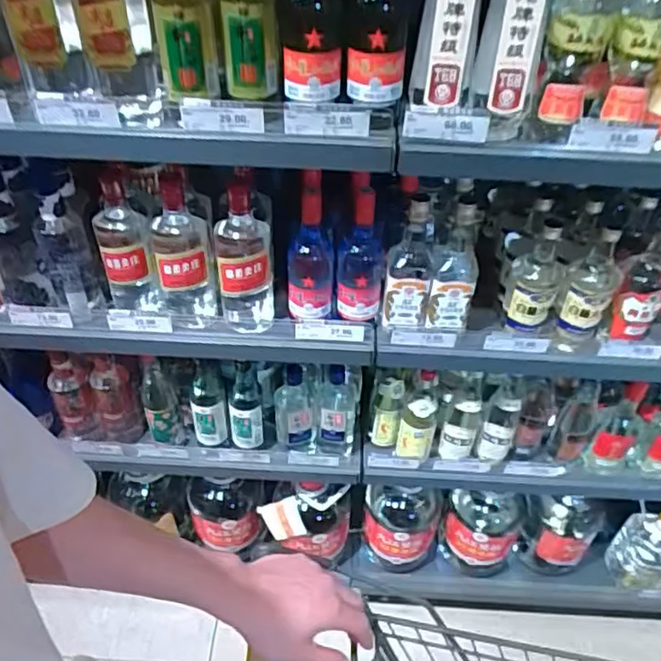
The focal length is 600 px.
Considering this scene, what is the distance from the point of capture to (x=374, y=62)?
706 mm

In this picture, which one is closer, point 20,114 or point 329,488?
point 20,114

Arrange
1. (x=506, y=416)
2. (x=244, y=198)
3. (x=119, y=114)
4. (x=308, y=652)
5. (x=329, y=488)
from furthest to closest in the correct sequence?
(x=329, y=488) → (x=506, y=416) → (x=244, y=198) → (x=119, y=114) → (x=308, y=652)

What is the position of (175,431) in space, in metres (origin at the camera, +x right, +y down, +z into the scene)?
(-0.302, 0.197, 1.180)

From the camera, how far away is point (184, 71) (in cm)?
71.4

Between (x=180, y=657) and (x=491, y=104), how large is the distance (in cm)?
132.3

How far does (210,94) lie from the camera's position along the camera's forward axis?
72.6cm

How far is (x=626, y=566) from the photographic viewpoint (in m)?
1.369

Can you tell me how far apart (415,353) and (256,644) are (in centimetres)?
52.7

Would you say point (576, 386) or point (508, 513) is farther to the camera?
point (508, 513)

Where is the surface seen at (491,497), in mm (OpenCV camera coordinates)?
(353, 366, 1326)

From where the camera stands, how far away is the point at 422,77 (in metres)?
0.751

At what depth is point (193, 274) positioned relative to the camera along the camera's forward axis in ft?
3.036

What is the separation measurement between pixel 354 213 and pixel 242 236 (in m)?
0.166

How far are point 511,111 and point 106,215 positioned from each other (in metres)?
0.576

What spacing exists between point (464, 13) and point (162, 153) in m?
0.385

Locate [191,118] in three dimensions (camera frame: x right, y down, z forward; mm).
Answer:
(-172, -262, 746)

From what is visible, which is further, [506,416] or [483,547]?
[483,547]

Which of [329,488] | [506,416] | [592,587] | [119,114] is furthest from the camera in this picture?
[592,587]

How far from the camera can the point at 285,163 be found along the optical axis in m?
0.755

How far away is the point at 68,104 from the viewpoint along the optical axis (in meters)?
0.729

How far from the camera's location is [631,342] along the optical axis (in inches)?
37.28

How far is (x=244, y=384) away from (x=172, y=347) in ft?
0.560
